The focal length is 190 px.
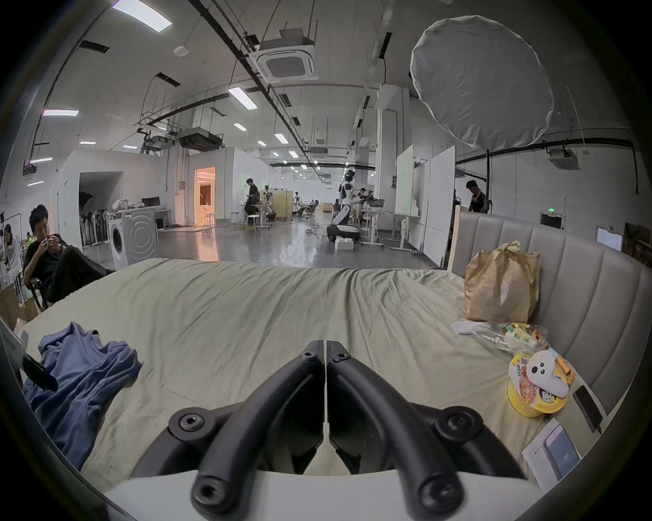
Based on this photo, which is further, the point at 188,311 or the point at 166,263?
the point at 166,263

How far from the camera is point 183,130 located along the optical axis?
4.590 meters

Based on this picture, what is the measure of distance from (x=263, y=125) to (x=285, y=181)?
245.1cm

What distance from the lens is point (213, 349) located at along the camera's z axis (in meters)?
0.364

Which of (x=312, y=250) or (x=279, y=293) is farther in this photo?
(x=312, y=250)

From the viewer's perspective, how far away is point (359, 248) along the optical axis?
3.653m

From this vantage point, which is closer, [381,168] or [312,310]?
[312,310]

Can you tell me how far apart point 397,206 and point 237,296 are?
417.0 centimetres

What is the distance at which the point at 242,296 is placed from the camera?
0.625 m

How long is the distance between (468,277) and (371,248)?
318.3 centimetres

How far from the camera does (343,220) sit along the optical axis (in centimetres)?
412.2

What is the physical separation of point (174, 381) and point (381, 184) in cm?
595.5

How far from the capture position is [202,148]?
17.675ft

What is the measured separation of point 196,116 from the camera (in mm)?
4580

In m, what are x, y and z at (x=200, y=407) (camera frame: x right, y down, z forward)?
(-0.213, 0.249, 0.218)

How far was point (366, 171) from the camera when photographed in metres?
6.487

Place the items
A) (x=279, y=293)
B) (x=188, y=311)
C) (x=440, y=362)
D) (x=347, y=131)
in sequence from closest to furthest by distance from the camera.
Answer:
(x=440, y=362) → (x=188, y=311) → (x=279, y=293) → (x=347, y=131)

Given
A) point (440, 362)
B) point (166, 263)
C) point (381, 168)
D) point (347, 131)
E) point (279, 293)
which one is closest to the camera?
point (440, 362)

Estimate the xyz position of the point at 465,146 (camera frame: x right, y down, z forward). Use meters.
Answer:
(5.455, -4.494, 5.369)

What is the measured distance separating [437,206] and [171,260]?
128.70 inches

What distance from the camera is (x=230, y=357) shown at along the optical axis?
1.155 feet

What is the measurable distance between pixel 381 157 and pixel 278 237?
386.2 centimetres

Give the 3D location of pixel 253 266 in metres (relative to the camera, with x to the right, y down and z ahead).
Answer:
(-0.366, 0.029, 0.930)
